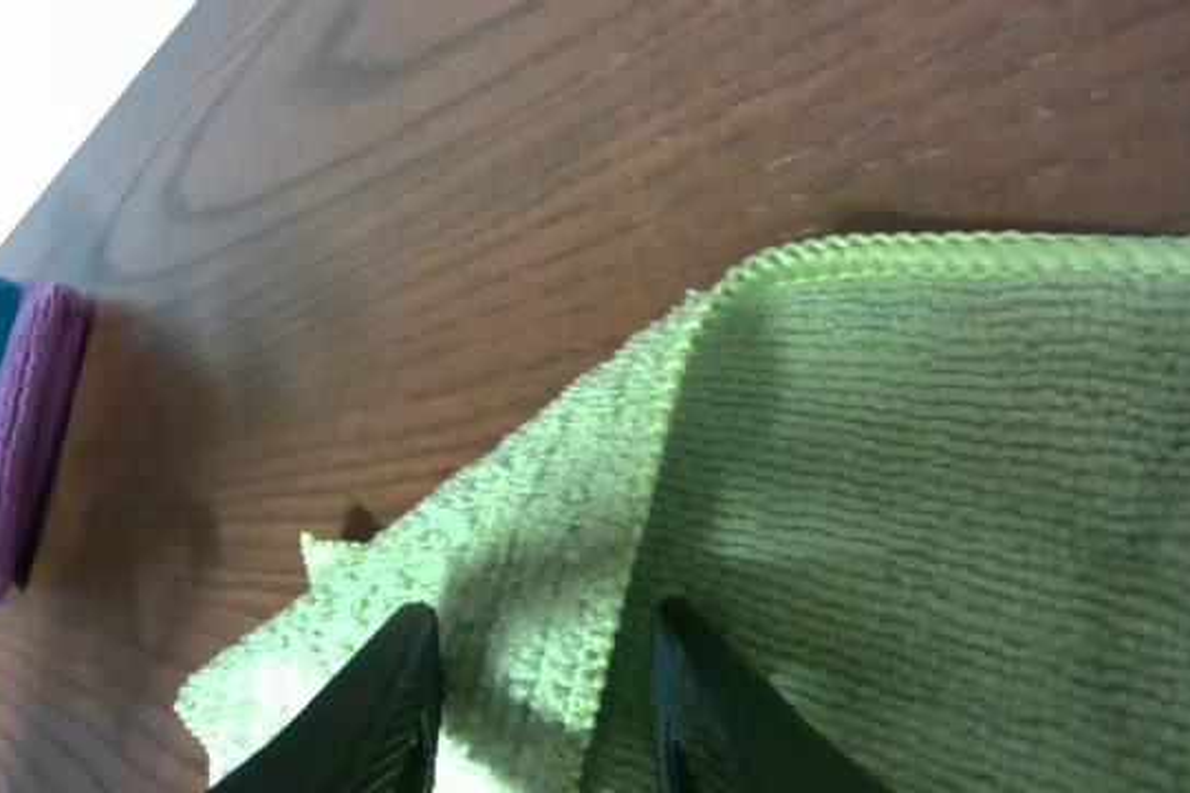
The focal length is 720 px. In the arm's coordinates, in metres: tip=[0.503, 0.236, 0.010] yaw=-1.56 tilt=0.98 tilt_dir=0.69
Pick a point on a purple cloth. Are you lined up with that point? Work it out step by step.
Purple cloth: pixel (18, 454)
Going straight down, the gripper lands at: (536, 655)
Gap right in the picture ≈ -0.303 m
Gap up in the picture ≈ 0.064 m
Picture right, in the arm's axes = (cos(yaw), sin(yaw)) = (cos(-1.56), sin(-1.56)) = (0.011, -1.000)
Picture up, in the arm's axes = (-sin(yaw), cos(yaw)) = (1.000, 0.011)
Move = gap right * picture right + gap up * picture up = -0.303 * (0.011, -1.000) + 0.064 * (1.000, 0.011) = (0.061, 0.304) m
New position = tip + move = (0.503, 0.236) + (0.061, 0.304) = (0.564, 0.540) m
Distance to move = sqrt(0.061^2 + 0.304^2) = 0.310 m
Lined up (within 0.02 m)? 0.310 >= 0.02, so no
